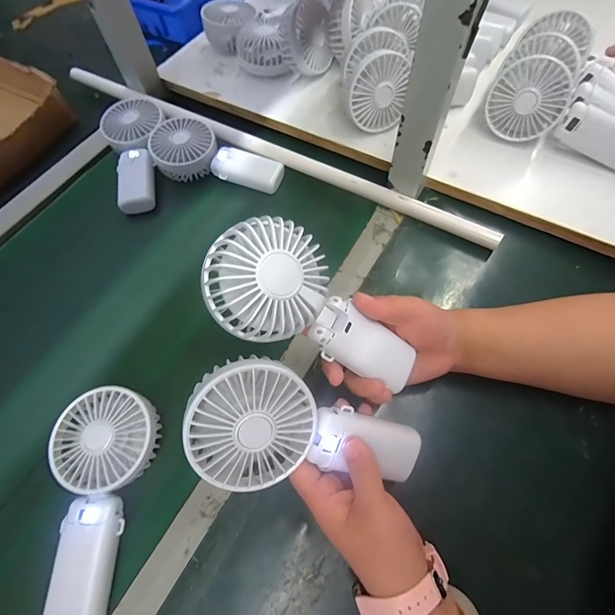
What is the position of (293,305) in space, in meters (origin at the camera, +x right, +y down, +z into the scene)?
(-0.010, -0.001, 0.245)

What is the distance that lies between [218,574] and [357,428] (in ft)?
0.548

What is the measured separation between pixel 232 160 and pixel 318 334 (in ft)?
1.041

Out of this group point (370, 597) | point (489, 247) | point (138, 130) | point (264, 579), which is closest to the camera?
point (370, 597)

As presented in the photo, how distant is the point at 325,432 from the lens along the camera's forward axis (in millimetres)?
266

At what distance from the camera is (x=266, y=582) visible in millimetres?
288

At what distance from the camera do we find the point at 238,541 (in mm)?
299

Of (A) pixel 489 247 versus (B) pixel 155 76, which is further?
(B) pixel 155 76

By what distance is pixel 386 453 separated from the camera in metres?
0.283

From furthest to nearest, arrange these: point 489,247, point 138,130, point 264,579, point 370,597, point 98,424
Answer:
point 138,130, point 489,247, point 98,424, point 264,579, point 370,597

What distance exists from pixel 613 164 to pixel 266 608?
59.1cm

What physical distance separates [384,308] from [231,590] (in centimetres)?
25.6

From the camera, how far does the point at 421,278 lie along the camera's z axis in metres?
0.409

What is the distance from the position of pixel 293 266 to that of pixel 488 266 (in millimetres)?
272

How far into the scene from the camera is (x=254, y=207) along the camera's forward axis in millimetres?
492

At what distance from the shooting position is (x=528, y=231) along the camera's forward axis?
43.0 cm

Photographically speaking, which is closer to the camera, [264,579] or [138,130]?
[264,579]

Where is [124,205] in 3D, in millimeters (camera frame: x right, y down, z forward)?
(-236, -132, 463)

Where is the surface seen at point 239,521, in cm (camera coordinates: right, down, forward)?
(-5.8, 18.2, 30.4)

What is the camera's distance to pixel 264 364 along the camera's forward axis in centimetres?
23.7

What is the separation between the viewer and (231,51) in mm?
566

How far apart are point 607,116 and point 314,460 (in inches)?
19.57

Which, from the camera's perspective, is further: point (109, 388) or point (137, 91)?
point (137, 91)
